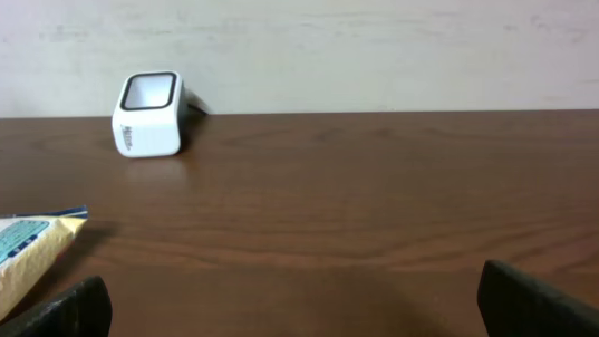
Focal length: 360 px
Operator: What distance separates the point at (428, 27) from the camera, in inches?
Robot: 20.5 in
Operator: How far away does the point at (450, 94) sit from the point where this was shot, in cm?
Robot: 57.2 cm
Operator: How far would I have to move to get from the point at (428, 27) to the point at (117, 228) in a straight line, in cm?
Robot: 48.2 cm
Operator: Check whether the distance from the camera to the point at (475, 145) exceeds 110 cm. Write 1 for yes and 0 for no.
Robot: 0
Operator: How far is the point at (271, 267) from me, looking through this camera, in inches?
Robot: 12.6 in
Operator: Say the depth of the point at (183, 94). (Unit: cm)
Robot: 52.3 cm
